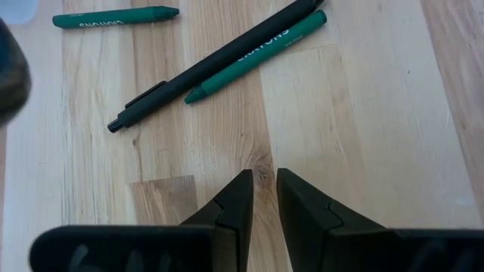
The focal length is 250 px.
1. Turning the image 90 degrees clockwise, in which half would the black pen seen at (165, 91) land, top or bottom?
top
2. Would a small leftward shift of the gripper, as seen by the wrist camera, take it toward or away from the black pen seen at (165, 91)?
toward
